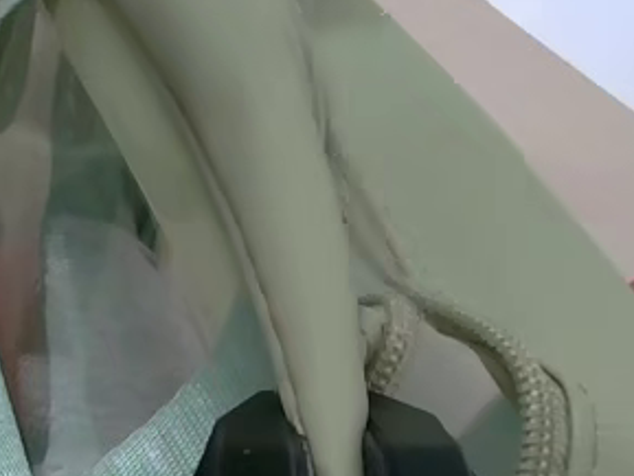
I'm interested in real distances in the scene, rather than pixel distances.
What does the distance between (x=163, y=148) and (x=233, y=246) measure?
0.02m

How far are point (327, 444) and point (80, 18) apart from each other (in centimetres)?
8.7

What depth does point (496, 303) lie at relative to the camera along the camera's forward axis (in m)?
0.10

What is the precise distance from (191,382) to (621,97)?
847 millimetres

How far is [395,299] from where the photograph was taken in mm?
102

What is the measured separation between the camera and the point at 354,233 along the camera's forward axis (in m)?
0.11

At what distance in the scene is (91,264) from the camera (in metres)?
0.16

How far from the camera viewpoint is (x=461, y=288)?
0.11 metres

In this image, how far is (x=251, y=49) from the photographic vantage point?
4.54 inches

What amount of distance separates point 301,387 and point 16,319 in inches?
4.23

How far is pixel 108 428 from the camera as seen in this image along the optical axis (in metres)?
0.14

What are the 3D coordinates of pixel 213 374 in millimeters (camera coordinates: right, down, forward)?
(-12, 16, 99)

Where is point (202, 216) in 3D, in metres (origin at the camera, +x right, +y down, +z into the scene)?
(-0.014, -0.003, 0.105)

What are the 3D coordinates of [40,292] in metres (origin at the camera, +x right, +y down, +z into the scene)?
(-0.056, 0.011, 0.171)

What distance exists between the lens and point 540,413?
92 millimetres

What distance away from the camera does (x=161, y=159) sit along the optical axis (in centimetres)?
11.4

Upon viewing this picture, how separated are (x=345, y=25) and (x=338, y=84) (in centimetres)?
1.7
